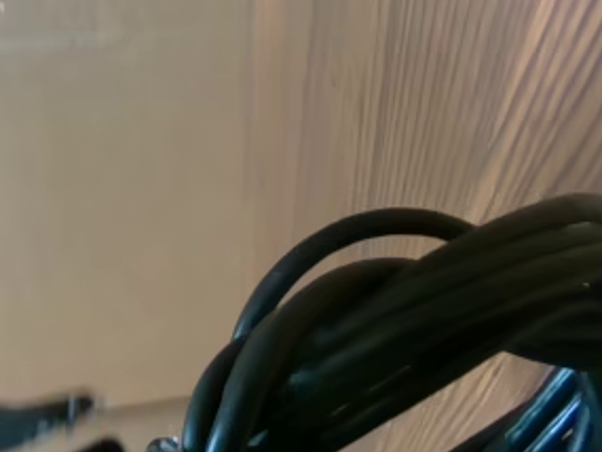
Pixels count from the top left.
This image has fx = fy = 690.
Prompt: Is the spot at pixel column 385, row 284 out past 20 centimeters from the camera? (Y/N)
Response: N

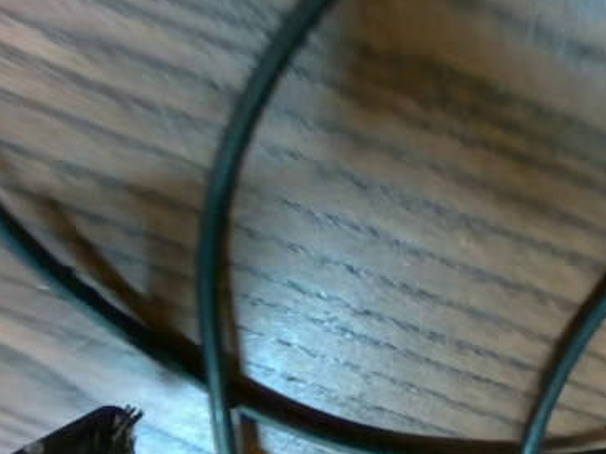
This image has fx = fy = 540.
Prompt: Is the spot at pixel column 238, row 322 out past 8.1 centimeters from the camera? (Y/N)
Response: Y

